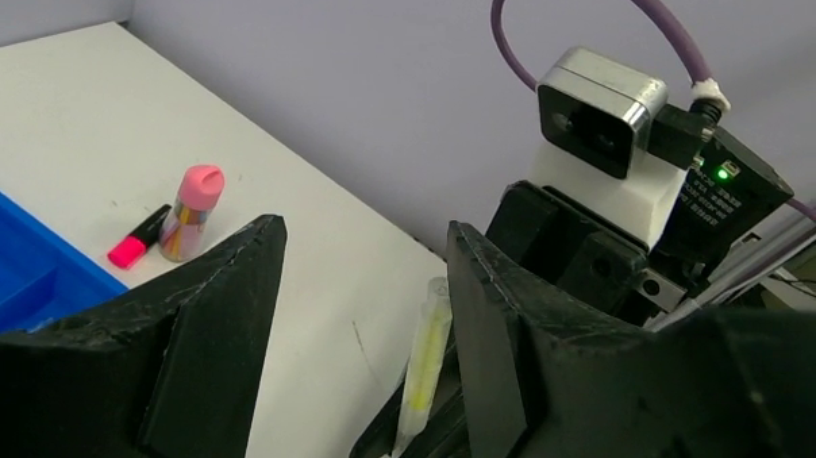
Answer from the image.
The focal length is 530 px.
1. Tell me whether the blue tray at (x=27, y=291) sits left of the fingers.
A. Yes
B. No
A
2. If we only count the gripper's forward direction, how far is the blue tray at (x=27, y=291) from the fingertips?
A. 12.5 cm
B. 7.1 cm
A
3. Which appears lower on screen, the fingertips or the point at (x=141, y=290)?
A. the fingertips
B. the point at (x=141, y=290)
B
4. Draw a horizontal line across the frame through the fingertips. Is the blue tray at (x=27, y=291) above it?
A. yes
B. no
B
